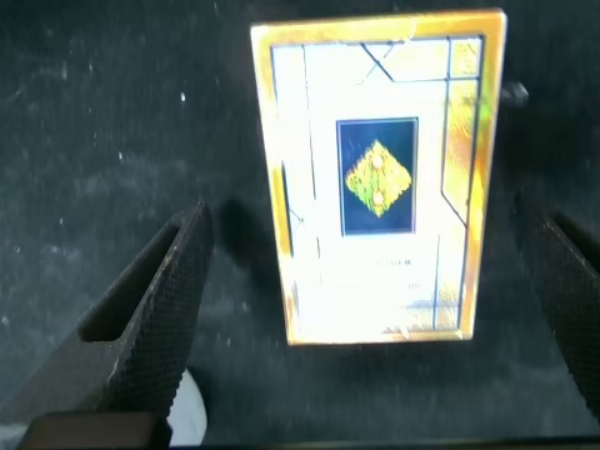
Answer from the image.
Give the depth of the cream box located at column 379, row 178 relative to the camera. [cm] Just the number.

11.0

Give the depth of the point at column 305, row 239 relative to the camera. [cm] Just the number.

11.8

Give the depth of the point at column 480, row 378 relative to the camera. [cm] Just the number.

15.6

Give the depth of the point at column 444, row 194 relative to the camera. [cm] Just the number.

11.0

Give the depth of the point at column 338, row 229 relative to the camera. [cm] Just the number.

11.7

